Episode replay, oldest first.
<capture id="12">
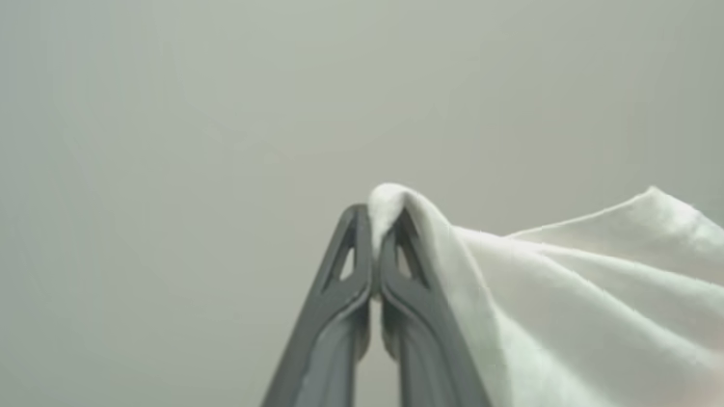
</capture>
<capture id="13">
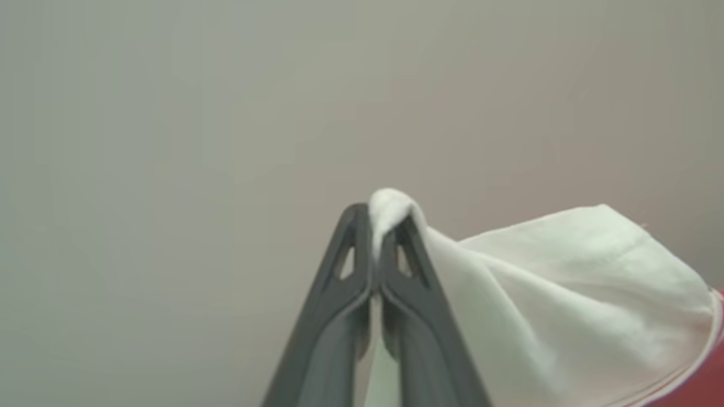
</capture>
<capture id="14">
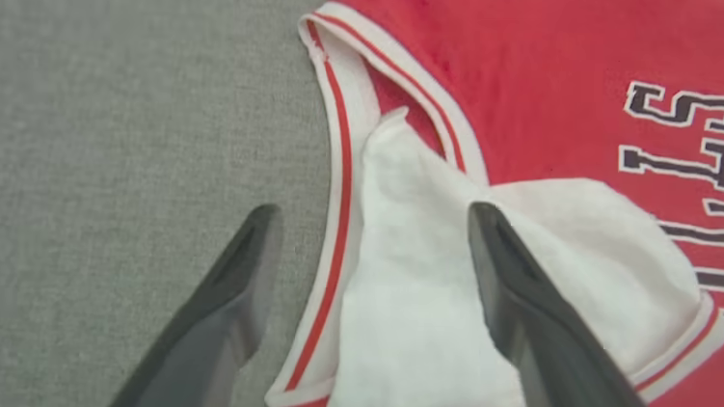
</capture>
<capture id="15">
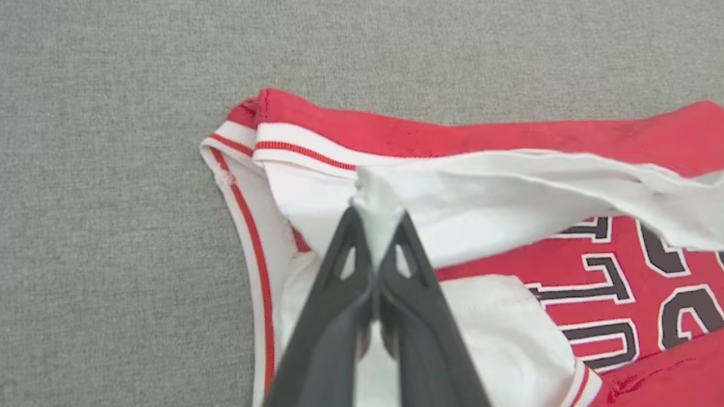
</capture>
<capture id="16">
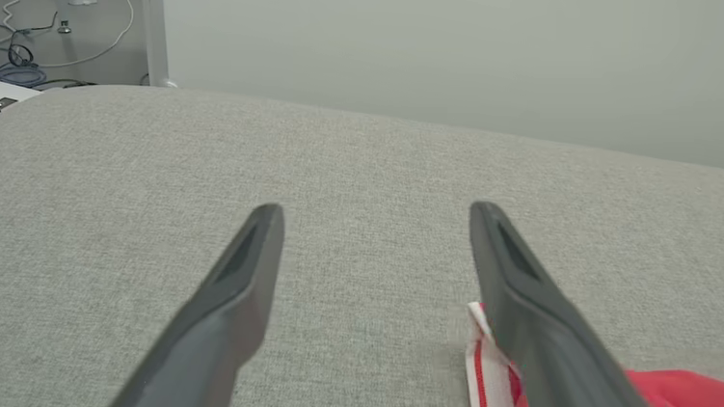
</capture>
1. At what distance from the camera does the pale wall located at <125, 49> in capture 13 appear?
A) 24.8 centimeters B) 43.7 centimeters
A)
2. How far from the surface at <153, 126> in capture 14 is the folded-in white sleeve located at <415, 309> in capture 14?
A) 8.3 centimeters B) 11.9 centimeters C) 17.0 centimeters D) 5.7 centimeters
B)
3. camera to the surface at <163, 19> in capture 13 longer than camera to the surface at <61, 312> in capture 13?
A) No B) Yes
A)
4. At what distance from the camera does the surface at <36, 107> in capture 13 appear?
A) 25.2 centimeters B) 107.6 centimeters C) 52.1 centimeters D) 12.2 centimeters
A)
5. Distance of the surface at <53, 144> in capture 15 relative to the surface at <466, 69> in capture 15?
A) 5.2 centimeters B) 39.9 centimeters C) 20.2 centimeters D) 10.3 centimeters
C)
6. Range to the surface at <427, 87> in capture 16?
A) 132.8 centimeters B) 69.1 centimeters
B)
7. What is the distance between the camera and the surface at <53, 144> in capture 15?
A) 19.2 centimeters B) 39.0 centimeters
A)
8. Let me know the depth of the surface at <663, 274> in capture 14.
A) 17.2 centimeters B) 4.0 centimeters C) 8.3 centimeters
A)
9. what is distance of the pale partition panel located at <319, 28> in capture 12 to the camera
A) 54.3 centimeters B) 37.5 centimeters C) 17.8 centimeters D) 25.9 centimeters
A)
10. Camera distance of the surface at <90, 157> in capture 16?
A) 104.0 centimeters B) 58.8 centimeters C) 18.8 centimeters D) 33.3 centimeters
D)
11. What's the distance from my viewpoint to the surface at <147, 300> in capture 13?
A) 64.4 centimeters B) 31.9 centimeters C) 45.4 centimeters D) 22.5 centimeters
B)
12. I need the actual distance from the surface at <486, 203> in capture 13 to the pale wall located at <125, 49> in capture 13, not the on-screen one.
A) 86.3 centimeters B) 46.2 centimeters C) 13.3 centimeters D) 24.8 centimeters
D)
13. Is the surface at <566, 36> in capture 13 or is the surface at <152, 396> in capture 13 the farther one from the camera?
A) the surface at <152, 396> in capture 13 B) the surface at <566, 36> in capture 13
A)
